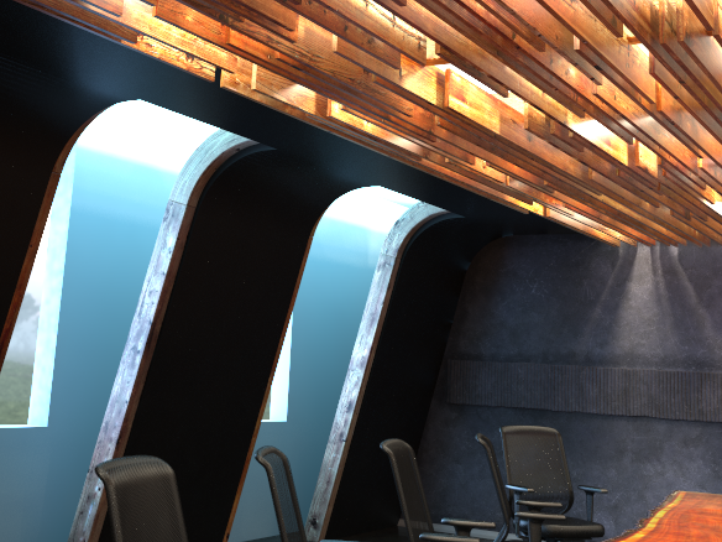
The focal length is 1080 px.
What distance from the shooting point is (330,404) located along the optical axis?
11.8 m

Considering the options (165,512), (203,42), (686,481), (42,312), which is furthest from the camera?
(686,481)

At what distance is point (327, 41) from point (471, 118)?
44.4 inches

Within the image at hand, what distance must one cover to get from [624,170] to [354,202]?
5.49 metres

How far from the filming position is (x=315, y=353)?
11538mm

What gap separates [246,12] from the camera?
414cm

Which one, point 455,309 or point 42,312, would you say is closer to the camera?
point 42,312

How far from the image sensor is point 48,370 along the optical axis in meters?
8.20

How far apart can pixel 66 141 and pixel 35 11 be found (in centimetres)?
184

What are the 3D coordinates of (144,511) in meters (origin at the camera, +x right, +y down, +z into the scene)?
(-0.77, 0.84, 3.98)

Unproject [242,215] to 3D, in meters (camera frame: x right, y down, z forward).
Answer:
(-0.89, -0.42, 8.20)

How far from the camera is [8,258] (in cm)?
634

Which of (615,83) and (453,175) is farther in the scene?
(453,175)

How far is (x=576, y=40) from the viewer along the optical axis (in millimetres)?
4453

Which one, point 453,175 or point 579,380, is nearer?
point 453,175

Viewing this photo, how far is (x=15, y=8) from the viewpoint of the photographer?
4.58 meters

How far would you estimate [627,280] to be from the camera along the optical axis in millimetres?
11148

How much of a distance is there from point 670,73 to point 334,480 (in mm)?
6697

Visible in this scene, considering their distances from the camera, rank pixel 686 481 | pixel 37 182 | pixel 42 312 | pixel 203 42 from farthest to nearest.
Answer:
pixel 686 481
pixel 42 312
pixel 37 182
pixel 203 42

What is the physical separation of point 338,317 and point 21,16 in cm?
753

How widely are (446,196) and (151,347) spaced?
9.36 ft

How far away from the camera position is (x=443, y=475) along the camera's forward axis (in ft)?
39.0

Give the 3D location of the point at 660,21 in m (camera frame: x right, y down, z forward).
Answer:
(1.21, -1.00, 4.33)
